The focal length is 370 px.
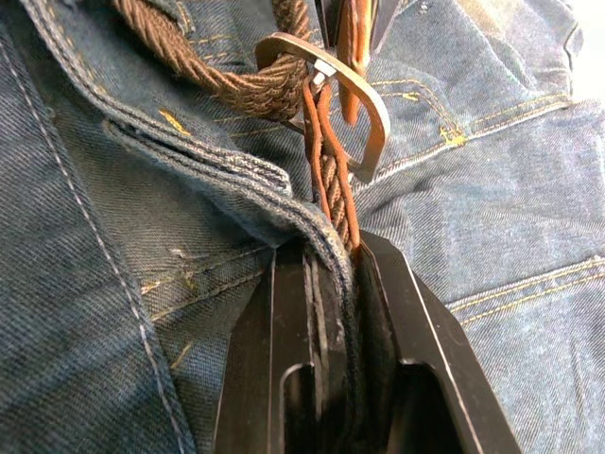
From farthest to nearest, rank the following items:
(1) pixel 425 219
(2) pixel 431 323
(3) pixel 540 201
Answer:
(3) pixel 540 201, (1) pixel 425 219, (2) pixel 431 323

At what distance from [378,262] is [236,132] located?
70mm

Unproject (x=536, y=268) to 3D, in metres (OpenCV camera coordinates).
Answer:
(0.119, 0.023, 0.187)

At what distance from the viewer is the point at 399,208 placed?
147 millimetres

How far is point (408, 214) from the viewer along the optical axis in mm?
150

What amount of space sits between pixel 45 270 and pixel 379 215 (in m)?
0.105

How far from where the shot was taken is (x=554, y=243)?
0.645ft

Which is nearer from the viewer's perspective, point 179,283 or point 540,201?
point 179,283

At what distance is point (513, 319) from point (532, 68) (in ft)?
0.608

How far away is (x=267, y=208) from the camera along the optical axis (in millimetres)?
75

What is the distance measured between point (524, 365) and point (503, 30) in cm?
22.6

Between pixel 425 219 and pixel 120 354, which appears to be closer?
pixel 120 354

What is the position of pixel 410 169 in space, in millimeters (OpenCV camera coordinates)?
(48, -24, 164)

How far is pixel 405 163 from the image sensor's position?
0.161 m

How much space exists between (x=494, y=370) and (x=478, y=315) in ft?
0.073

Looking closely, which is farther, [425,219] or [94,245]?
[425,219]

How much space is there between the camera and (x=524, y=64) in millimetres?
244

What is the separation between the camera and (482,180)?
188 millimetres

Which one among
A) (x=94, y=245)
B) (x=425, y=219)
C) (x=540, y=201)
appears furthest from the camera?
(x=540, y=201)

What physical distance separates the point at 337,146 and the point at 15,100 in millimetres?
83

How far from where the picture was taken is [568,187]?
0.217 meters

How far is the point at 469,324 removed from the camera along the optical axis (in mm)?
152

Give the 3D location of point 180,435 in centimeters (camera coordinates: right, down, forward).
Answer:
(-2.7, 4.7, 8.1)
